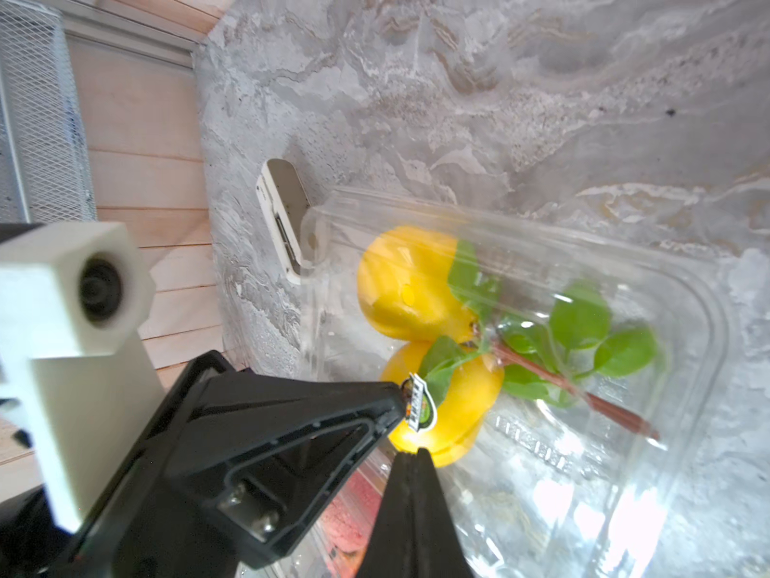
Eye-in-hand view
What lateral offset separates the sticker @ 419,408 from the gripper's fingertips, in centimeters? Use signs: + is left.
-0.1

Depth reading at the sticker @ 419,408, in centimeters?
12.4

